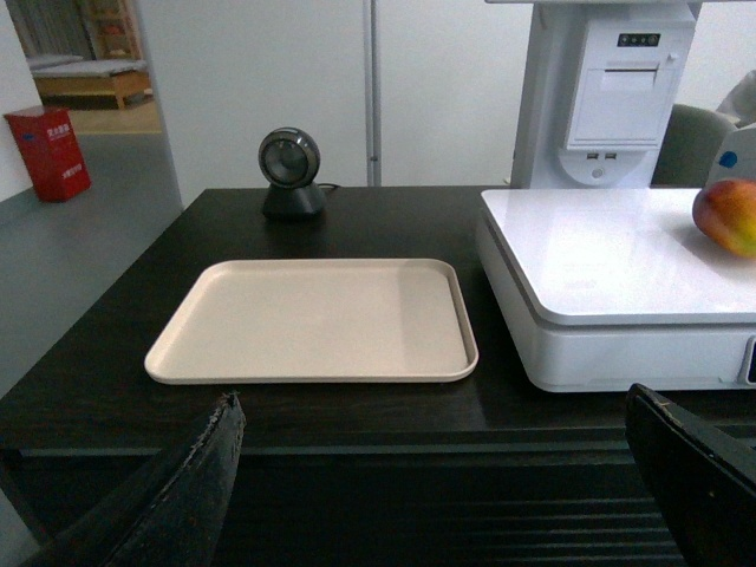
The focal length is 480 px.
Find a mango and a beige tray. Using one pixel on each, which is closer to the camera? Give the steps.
Mango: at (725, 203), depth ≈ 41.7 cm
Beige tray: at (258, 321), depth ≈ 49.4 cm
Depths: 41.7 < 49.4
Closer to the camera: mango
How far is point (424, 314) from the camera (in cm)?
50.0
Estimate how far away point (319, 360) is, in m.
0.439
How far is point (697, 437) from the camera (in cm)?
8.0
